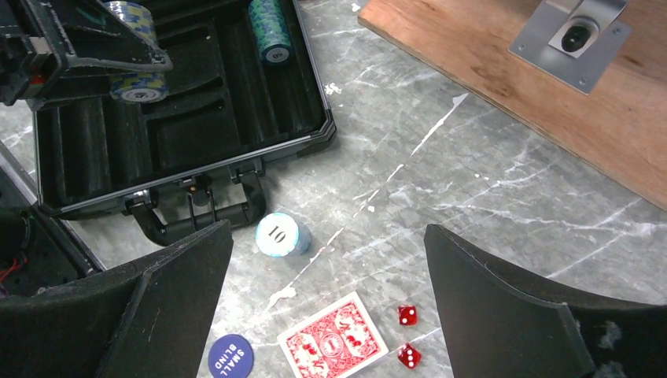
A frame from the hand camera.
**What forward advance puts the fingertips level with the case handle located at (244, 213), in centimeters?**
13.2 centimeters more.

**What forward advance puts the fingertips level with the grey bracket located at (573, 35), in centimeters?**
25.7 centimeters more.

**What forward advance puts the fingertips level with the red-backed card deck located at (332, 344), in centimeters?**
1.5 centimeters more.

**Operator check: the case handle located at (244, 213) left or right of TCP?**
The case handle located at (244, 213)? left.

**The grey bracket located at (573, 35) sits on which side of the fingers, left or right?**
For the grey bracket located at (573, 35), it's right.

